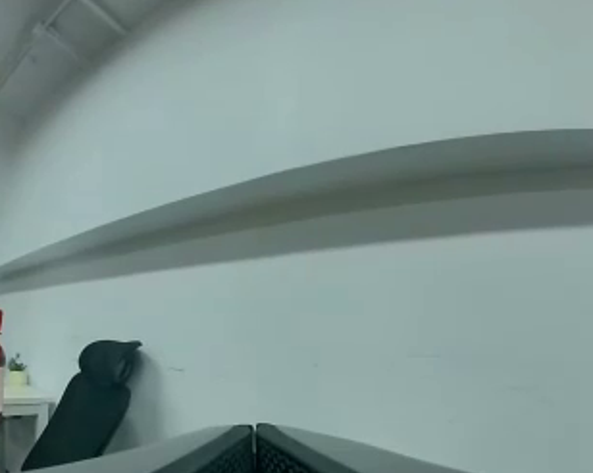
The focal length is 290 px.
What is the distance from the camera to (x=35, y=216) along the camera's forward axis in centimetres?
127.2

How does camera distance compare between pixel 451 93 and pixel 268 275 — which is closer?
pixel 451 93

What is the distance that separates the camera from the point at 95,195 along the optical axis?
103.3 centimetres

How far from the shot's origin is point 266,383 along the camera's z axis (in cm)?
69.6

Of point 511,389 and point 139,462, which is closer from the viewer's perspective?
point 139,462

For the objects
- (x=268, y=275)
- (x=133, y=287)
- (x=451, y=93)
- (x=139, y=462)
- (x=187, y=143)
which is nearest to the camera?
(x=139, y=462)

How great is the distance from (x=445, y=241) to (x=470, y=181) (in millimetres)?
177

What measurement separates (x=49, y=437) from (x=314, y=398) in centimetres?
92.1

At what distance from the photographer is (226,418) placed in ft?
2.272

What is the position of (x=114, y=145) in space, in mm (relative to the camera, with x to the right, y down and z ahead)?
(-771, -423, 1108)

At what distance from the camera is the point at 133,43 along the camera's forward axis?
153.1 centimetres

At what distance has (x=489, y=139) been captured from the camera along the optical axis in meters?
0.583

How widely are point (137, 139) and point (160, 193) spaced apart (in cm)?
37.1

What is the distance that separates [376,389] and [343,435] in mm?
137

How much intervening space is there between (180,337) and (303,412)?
1.509 ft

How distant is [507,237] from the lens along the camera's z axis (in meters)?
0.637

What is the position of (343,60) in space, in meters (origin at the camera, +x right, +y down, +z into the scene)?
(0.141, -0.497, 0.783)

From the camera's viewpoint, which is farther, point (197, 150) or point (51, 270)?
point (51, 270)

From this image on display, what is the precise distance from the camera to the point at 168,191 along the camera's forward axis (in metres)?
0.846

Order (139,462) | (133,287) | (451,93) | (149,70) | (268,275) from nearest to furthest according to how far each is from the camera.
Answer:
(139,462), (451,93), (268,275), (133,287), (149,70)

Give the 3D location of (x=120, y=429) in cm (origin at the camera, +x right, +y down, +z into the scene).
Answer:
(-63.4, 69.7, 79.0)

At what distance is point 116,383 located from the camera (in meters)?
0.668

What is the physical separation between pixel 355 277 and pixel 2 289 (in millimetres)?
2606
